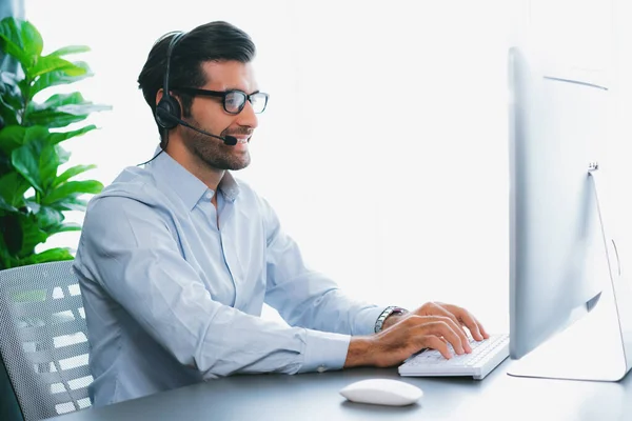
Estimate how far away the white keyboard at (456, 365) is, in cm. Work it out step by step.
Edge pixels: (399, 374), (509, 349)
Real span ≈ 18.9 cm
Span in pixels = √((509 − 399)² + (374 − 349)²) = 113 px
Focal length ≈ 770 px
Distance from the camera = focal length × real span ÷ span in pixels = 770 × 18.9 ÷ 113 = 128.8 cm
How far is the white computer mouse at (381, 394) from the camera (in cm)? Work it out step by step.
Edge pixels: (341, 389), (423, 394)
Real span ≈ 11.8 cm
Span in pixels = √((423 − 341)² + (394 − 389)²) = 82 px
Distance from the camera = focal length × real span ÷ span in pixels = 770 × 11.8 ÷ 82 = 110.8 cm
